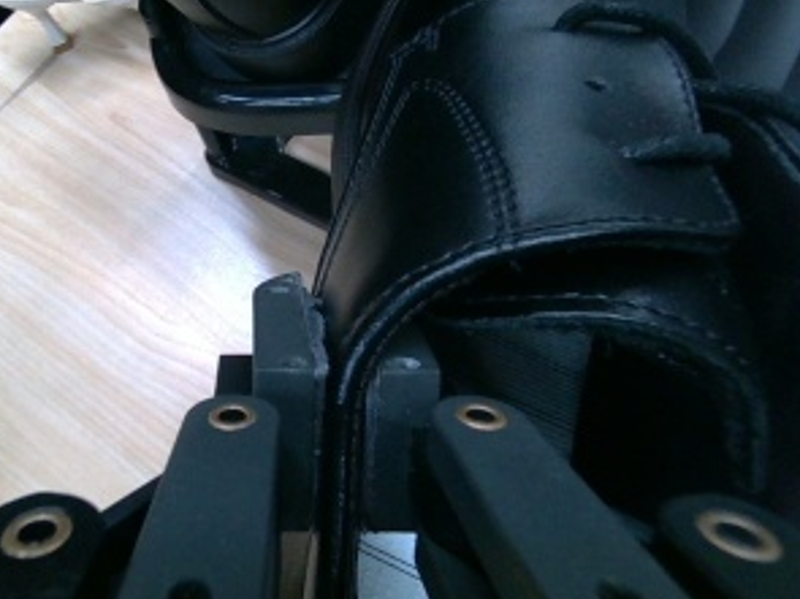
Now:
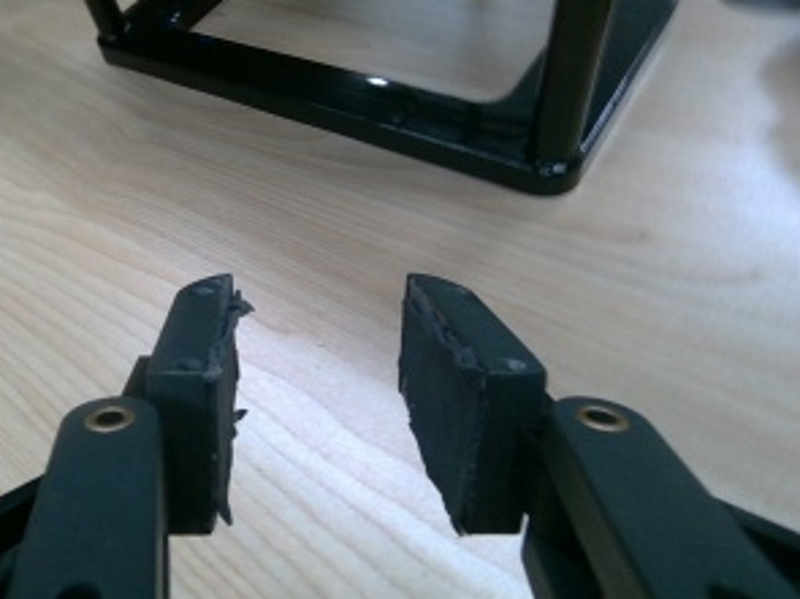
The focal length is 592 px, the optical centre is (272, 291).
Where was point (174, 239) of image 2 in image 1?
hidden
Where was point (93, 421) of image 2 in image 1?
on the gripper
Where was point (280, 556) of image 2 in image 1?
out of view
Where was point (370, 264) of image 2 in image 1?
hidden
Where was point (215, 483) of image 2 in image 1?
on the gripper
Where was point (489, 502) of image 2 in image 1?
on the gripper
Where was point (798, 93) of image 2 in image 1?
out of view
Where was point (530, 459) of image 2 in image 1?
on the gripper
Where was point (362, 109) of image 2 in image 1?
hidden
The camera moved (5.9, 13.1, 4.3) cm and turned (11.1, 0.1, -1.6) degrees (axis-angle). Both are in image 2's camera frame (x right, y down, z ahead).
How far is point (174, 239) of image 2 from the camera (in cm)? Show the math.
In image 1: hidden, so can't triangulate
Estimated depth ≈ 25.0 cm
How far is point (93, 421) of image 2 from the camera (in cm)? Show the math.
In image 1: it moves with the camera, so can't triangulate
Estimated depth ≈ 7.0 cm
